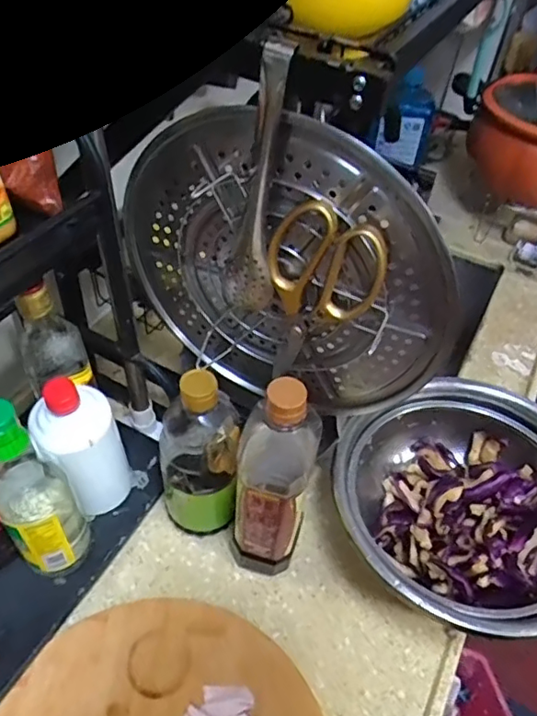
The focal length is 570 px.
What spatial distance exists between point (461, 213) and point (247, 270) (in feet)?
2.731

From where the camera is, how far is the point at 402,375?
52.9cm

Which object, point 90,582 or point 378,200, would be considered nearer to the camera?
point 378,200

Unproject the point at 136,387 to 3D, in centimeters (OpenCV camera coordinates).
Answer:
(-15.4, 3.5, 66.5)

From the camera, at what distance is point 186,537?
653 mm

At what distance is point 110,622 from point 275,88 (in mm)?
511

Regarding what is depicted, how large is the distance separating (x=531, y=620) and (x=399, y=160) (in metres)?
0.817

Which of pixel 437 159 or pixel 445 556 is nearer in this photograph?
pixel 445 556

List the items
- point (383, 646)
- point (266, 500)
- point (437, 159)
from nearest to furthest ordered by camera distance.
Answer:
point (266, 500), point (383, 646), point (437, 159)

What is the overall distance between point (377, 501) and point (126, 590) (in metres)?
0.300

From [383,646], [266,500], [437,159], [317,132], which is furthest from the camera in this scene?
[437,159]

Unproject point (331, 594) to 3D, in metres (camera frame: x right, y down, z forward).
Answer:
(0.068, 0.257, 0.619)

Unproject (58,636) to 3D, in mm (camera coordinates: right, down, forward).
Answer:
(-205, 272, 558)

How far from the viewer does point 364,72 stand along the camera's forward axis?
0.340 meters

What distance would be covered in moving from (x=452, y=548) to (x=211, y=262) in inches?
15.55

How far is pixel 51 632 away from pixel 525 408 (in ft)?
1.872

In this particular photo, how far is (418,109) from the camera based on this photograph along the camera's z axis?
100.5cm

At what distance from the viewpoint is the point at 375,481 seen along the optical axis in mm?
693

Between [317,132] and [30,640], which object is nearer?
[317,132]

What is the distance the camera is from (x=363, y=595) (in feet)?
2.042

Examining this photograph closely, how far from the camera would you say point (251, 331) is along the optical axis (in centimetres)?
56.0

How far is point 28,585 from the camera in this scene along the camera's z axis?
57.7 cm

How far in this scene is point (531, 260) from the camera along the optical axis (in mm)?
1012
